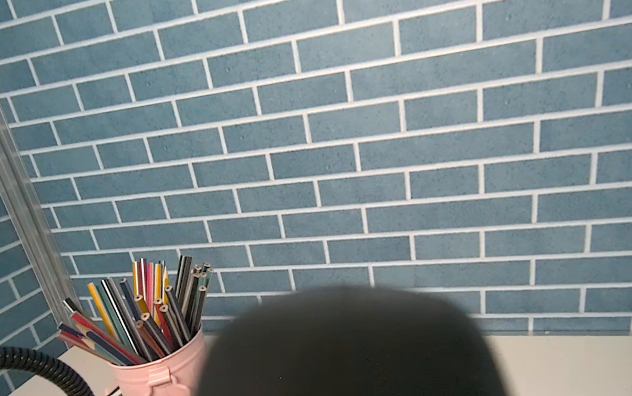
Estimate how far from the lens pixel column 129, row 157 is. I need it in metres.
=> about 0.647 m
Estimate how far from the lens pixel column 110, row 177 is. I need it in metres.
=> about 0.668 m
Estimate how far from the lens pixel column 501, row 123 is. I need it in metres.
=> about 0.484 m
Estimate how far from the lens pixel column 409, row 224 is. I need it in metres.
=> about 0.545 m
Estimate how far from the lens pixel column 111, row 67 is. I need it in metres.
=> about 0.615 m
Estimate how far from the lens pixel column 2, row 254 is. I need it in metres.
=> about 0.679 m
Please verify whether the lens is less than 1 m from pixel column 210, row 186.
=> yes
